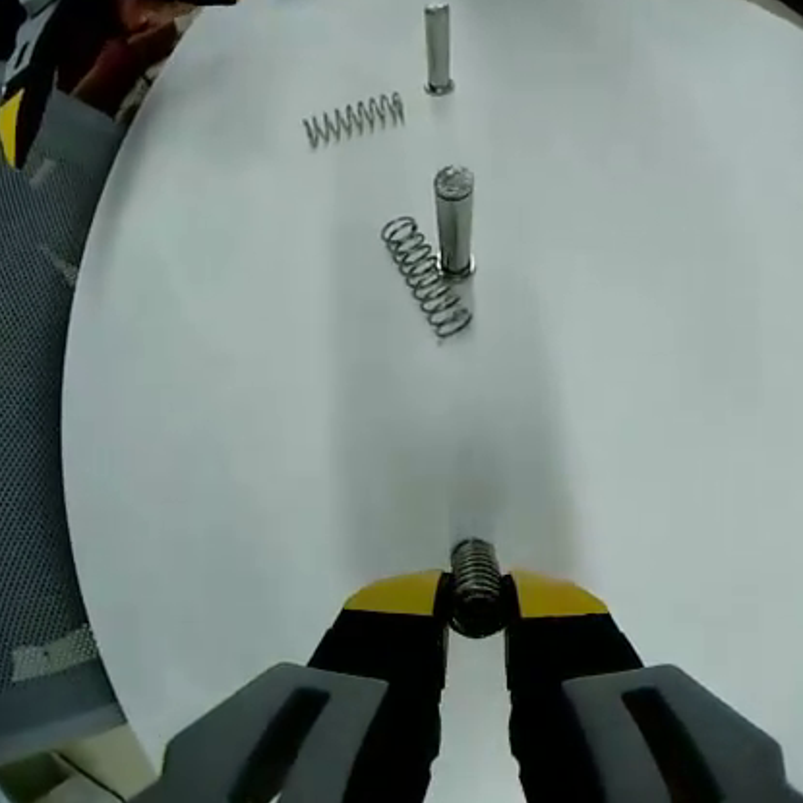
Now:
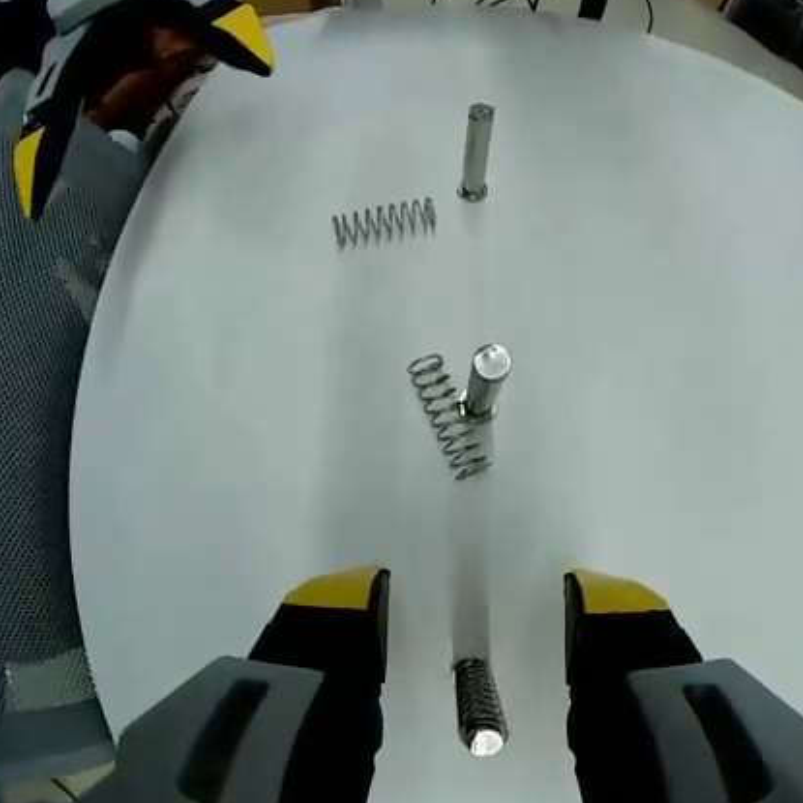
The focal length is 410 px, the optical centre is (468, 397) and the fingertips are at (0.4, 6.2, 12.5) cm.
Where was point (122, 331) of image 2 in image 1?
[110, 265]
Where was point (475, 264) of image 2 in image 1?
[444, 146]
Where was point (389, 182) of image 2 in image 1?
[357, 87]
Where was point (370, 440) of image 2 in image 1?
[349, 309]
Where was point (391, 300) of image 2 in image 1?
[364, 183]
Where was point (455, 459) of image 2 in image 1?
[436, 317]
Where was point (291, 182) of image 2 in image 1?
[264, 104]
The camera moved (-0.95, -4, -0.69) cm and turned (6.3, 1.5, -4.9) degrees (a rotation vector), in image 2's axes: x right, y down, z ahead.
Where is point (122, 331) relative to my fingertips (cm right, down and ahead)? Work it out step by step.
In image 1: (110, 265)
Lens distortion: too large to triangulate
Depth by eye ≈ 17.3 cm
Right of the camera ≈ -20.1 cm
Down from the camera ≈ -3.8 cm
Offset = (right, down, depth) - fingertips = (-20.1, -3.8, 17.3) - (0.4, 6.2, 12.5) = (-20.5, -10.0, 4.8) cm
Between the fingers? no
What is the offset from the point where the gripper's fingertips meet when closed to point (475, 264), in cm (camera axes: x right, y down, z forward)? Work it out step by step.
In image 1: (444, 146)
Lens distortion: too large to triangulate
Depth by eye ≈ 19.4 cm
Right of the camera ≈ 0.3 cm
Down from the camera ≈ -6.6 cm
Offset = (right, down, depth) - fingertips = (0.3, -6.6, 19.4) - (0.4, 6.2, 12.5) = (-0.1, -12.8, 6.9) cm
Between the fingers? no
